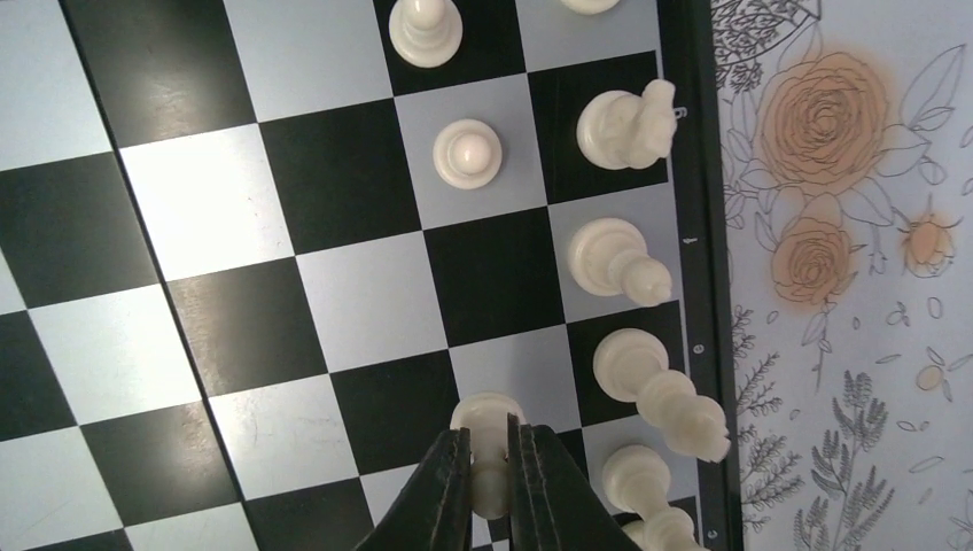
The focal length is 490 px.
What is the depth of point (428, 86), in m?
0.114
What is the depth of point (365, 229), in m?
0.121
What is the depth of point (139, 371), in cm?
12.3
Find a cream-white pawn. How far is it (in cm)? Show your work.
Position in the image: (420, 48)
Endpoints: (389, 33), (461, 33)
Span in pixels = 461 - 389 = 72 px
Physical span ≈ 1.6 cm
Depth = focal length × physical span / span in pixels = 490 × 1.6 / 72 = 10.9 cm
